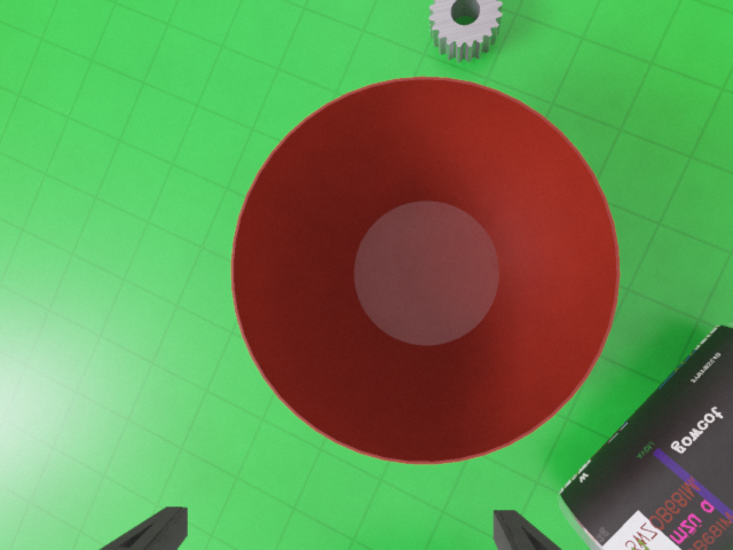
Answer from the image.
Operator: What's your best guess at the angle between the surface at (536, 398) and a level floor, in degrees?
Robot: 76
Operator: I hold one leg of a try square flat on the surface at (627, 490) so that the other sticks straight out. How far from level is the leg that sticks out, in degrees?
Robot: 45
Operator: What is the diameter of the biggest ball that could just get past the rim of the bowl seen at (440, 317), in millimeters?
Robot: 158
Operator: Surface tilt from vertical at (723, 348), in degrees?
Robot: 21
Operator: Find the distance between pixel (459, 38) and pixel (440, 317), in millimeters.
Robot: 150
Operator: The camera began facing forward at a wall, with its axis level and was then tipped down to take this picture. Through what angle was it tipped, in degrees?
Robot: 81
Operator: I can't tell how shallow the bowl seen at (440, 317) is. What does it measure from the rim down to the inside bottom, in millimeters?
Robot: 84
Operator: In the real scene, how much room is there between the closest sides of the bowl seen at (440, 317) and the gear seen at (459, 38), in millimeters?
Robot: 55
